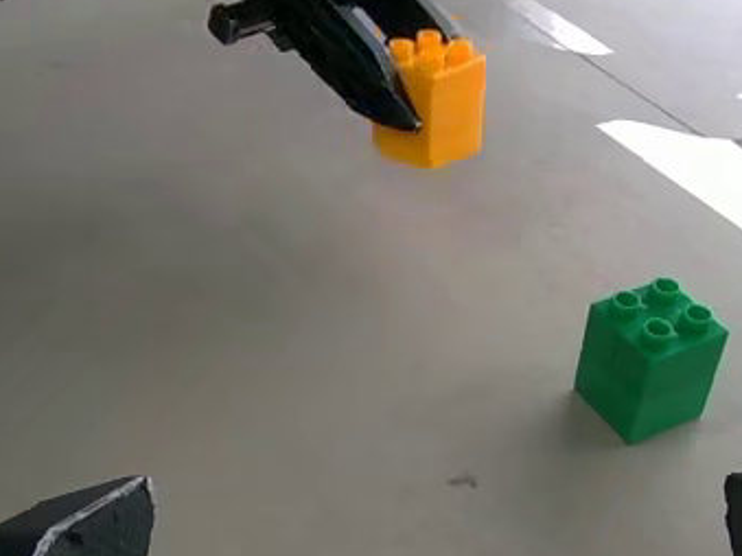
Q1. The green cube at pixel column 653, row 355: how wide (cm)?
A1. about 4.8 cm

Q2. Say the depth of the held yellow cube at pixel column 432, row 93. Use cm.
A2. about 32.6 cm

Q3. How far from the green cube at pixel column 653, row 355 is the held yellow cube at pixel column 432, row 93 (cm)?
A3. about 14.0 cm

